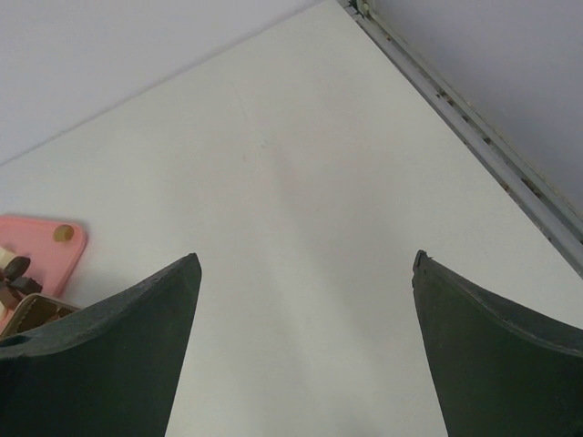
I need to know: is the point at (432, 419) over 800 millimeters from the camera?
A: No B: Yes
A
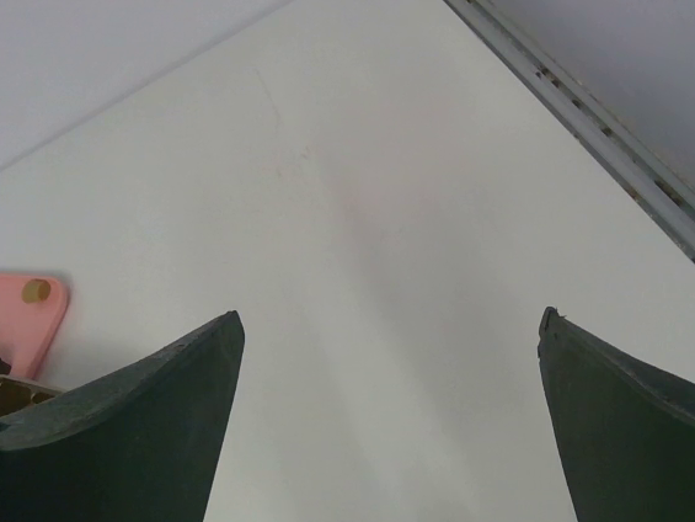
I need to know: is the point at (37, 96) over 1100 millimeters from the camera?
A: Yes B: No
B
